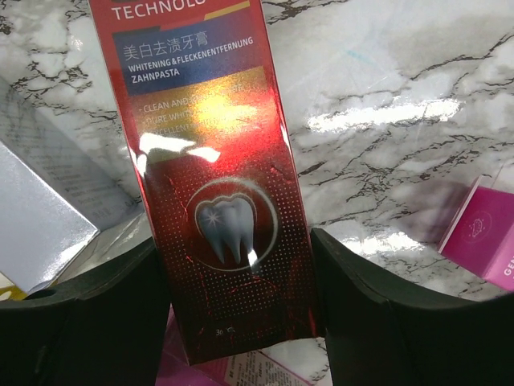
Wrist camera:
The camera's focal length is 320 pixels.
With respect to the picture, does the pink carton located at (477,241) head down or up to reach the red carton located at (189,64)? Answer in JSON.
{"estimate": "up"}

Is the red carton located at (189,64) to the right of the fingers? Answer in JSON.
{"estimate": false}

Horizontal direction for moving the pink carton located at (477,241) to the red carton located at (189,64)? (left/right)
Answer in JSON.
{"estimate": "left"}

